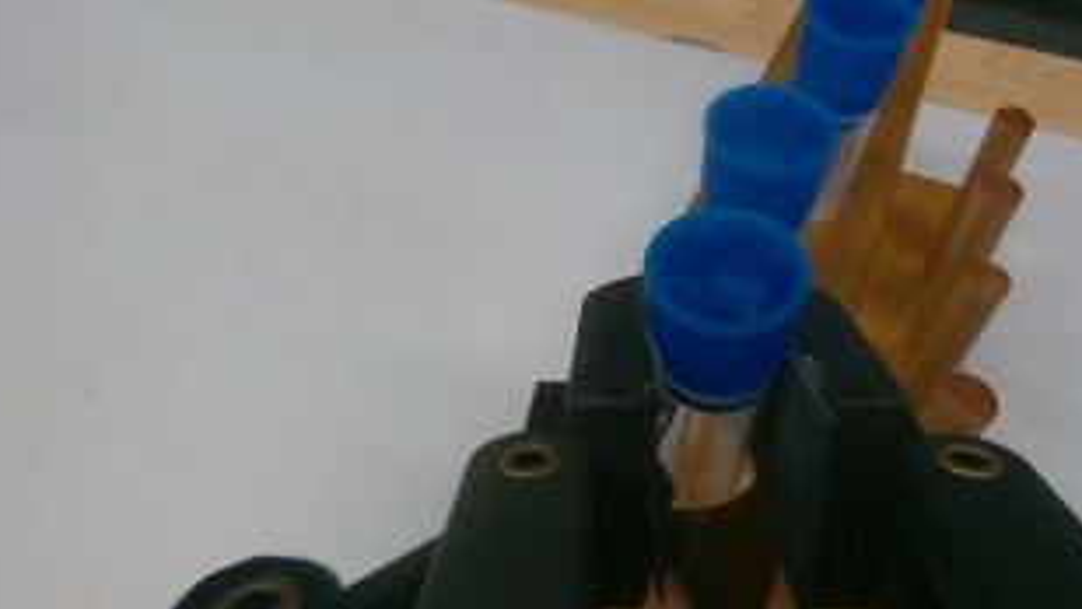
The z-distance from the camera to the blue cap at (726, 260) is 8.0 centimetres.
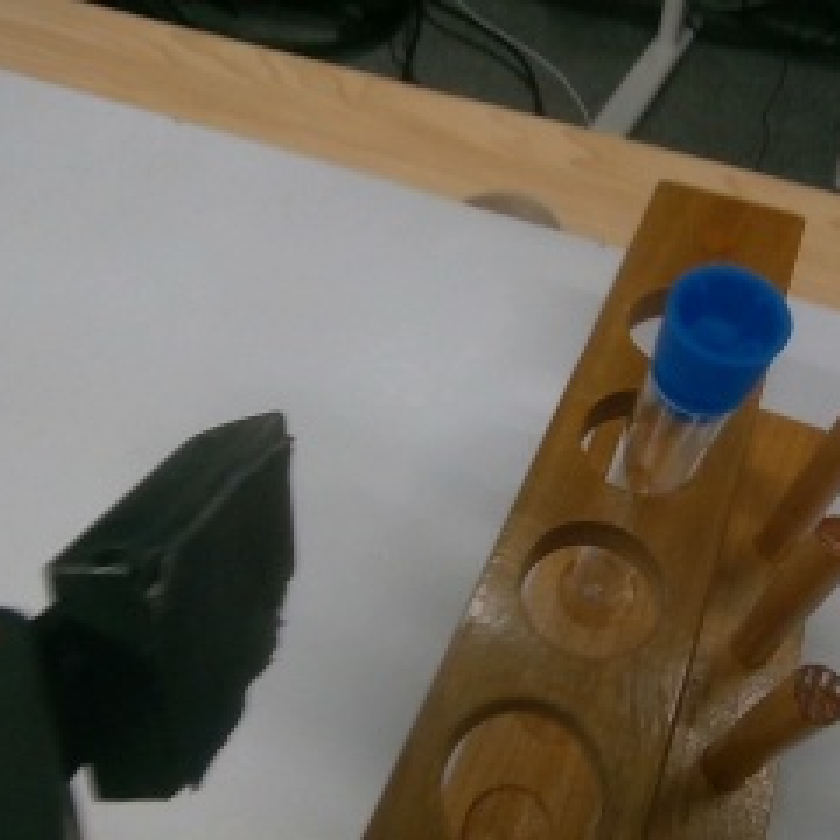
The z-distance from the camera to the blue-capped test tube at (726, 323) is 10.1 centimetres.
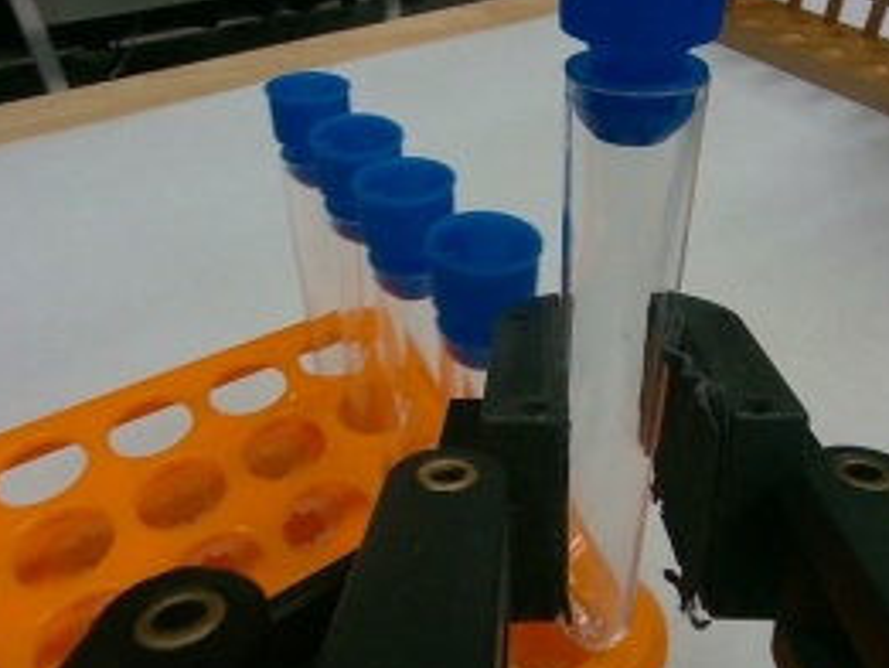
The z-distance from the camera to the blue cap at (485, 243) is 10.5 centimetres.
